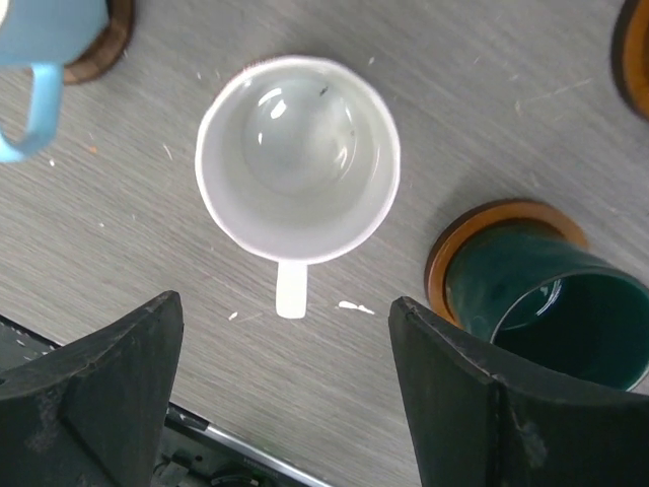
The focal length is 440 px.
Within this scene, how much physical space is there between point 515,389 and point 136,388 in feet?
0.27

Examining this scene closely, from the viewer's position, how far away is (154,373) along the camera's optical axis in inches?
4.53

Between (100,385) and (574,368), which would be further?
(574,368)

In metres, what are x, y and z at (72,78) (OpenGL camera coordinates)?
(-0.150, 0.098, -0.250)

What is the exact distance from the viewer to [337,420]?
1.178ft

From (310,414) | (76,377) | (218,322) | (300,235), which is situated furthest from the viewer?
(310,414)

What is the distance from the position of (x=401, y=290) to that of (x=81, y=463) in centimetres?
26.3

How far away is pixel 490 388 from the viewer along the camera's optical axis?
0.07m

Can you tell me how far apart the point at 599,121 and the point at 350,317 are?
20.5 centimetres

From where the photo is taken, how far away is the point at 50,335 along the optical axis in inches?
12.50

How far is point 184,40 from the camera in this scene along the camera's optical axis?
0.25m

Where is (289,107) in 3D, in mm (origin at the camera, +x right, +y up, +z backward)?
(-22, 83, -266)

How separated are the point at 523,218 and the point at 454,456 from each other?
23.3 centimetres

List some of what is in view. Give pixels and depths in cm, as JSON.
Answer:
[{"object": "green cup", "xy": [570, 320], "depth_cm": 29.2}, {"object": "plain white cup", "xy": [297, 156], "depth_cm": 27.8}]

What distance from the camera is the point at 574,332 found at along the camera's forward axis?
285 mm

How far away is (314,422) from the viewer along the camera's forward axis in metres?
0.36

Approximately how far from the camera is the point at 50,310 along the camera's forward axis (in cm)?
31.0

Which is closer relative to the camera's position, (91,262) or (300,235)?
(300,235)
